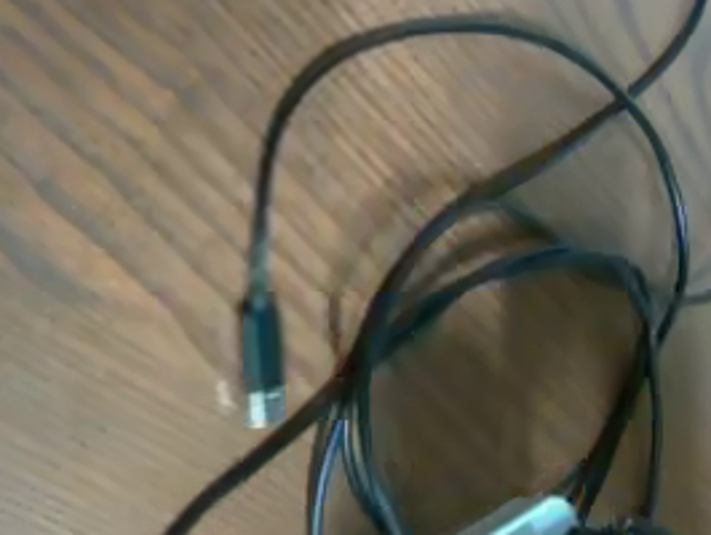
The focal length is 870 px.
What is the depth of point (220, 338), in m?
0.285
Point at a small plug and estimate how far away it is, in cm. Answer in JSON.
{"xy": [257, 314], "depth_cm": 29.0}
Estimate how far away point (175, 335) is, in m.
0.277
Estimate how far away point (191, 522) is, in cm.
29.0
